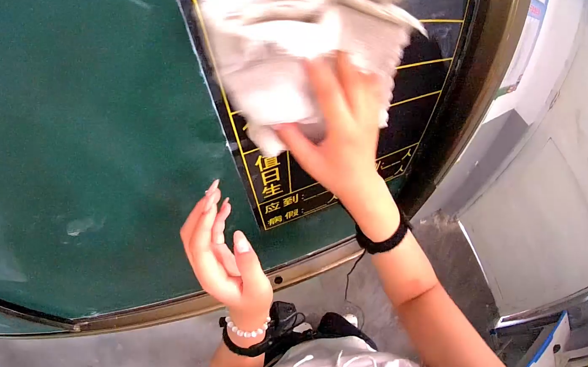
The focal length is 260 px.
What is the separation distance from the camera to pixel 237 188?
296 millimetres

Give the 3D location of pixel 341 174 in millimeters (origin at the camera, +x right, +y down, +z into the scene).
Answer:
(43, -8, 230)

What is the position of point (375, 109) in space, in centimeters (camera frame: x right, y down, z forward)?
(7.5, -6.6, 22.1)

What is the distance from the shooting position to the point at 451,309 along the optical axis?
273 mm

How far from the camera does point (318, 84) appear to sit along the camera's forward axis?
0.183 meters

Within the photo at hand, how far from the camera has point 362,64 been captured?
17.4cm

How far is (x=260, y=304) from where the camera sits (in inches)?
8.85

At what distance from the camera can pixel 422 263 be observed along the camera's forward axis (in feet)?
1.058

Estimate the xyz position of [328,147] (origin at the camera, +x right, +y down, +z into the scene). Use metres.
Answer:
(0.029, -0.030, 0.217)

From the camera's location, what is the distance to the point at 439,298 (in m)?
0.293

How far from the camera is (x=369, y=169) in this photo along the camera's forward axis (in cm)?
23.9

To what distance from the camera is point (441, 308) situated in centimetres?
28.0
